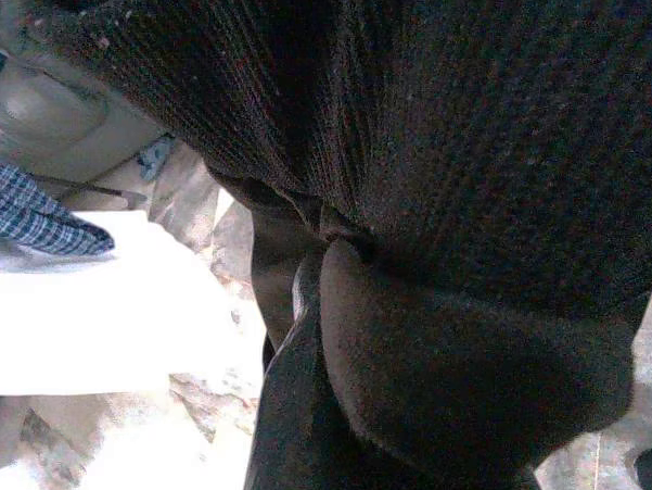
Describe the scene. Dark clothing, including a ribbed knit piece, fills much of the view. To the left are a very bright white surface and a blue checked cloth. A floor with a mottled, marble-like pattern shows behind them.
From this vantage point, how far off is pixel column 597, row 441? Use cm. I'd say 58.0 cm.
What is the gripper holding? No gripper is visible in the photo, so I can't see it holding anything.
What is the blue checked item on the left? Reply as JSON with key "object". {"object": "cloth"}
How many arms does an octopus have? Eight arms
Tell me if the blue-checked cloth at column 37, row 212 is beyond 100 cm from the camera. no
